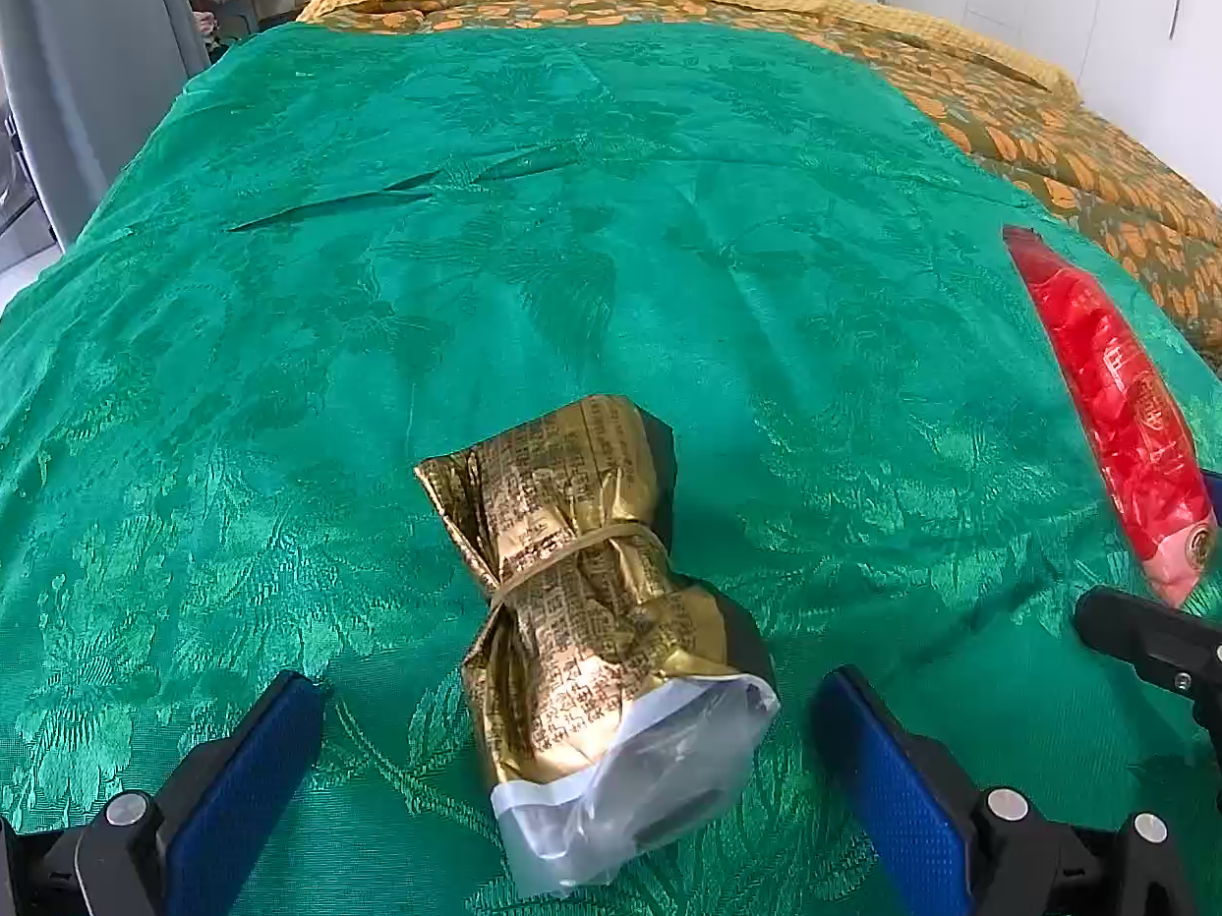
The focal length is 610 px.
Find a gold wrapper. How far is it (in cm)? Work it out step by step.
Location: (582, 568)
Edges: (461, 675), (730, 604)
Size in the image = sqrt((730 - 461)**2 + (675 - 604)**2) = 278 px
Real size ~ 4.4 cm
Distance = focal length * real size / size in the image = 610 * 4.4 / 278 = 9.7 cm
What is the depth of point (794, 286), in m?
0.190
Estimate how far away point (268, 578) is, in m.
0.123
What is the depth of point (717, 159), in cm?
25.9
